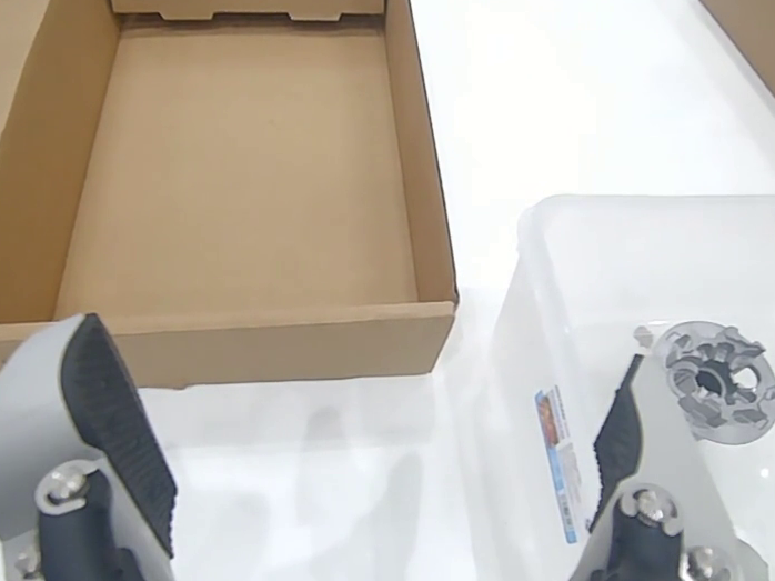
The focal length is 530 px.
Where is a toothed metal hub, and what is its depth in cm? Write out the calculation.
Position in the image: (712, 391)
Endpoints: (694, 322), (751, 442)
Apparent size = √((751 − 694)² + (442 − 322)²) = 133 px
Real size ≈ 5.7 cm
Depth = focal length × real size ÷ apparent size = 530 × 5.7 ÷ 133 = 22.7 cm
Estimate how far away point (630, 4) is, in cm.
43.7
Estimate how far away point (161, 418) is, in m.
0.273
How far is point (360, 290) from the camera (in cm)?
30.8
